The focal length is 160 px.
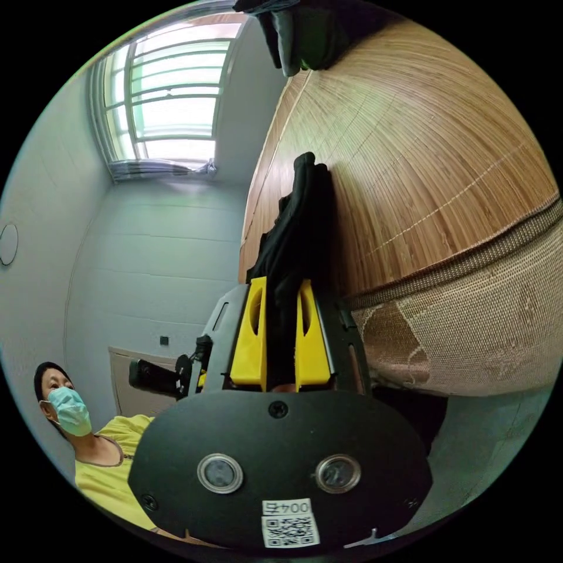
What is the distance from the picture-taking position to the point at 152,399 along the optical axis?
1.18 metres

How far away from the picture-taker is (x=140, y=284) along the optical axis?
155.5 cm

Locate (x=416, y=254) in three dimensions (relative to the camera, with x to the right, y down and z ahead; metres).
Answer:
(0.095, -0.021, 0.089)

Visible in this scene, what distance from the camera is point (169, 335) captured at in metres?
1.54

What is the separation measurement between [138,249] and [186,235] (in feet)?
2.32

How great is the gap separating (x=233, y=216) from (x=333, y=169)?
2293 millimetres

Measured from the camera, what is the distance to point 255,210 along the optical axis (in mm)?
940

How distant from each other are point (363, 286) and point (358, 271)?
0.058ft

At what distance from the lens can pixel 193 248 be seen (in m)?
1.90

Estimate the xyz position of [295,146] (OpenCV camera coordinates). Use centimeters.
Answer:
(4.7, -40.9, 37.8)

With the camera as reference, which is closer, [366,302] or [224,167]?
[366,302]

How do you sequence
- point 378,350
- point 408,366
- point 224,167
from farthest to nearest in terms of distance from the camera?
point 224,167 > point 378,350 > point 408,366

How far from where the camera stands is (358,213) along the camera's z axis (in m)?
0.15

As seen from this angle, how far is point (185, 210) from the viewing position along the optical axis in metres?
1.98

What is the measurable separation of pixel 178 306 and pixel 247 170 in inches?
84.51

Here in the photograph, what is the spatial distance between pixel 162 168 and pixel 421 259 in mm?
3078

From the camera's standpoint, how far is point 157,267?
168.1 centimetres

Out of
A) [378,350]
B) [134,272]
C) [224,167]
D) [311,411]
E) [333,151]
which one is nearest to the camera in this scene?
[311,411]

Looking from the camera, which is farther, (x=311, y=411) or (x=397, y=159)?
(x=397, y=159)

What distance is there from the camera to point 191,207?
2.02 metres

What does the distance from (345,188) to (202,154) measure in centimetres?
280.3

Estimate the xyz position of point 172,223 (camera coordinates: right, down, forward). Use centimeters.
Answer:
(-147.4, -85.1, 187.2)

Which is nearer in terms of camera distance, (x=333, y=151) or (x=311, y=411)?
(x=311, y=411)
